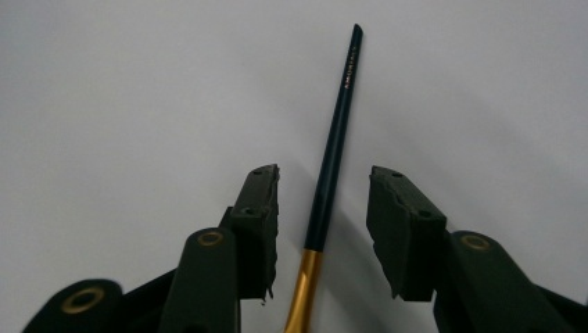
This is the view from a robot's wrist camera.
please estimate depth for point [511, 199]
Approximately 4.7 in
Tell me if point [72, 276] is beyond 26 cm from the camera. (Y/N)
N
